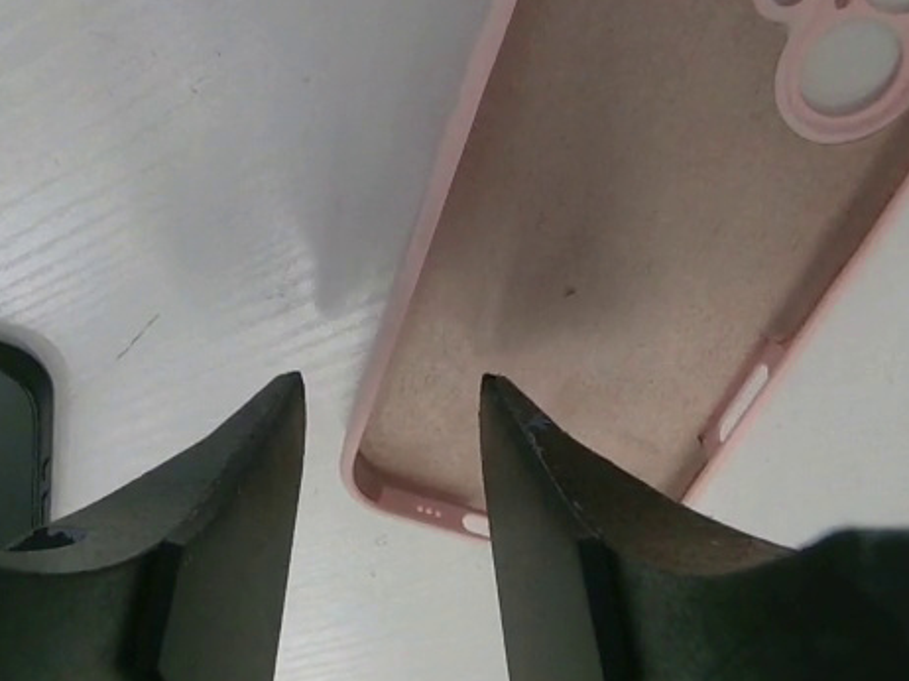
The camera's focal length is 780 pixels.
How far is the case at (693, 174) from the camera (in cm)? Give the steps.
True span ~ 7.9 cm
Edges: (462, 94), (865, 234)
Span in pixels = sqrt((865 - 462)**2 + (234 - 94)**2) = 427 px
Distance from the camera = focal length * true span / span in pixels = 780 * 7.9 / 427 = 14.4 cm
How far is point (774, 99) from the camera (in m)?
0.13
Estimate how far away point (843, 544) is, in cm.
3.4
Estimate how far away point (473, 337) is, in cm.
16.2
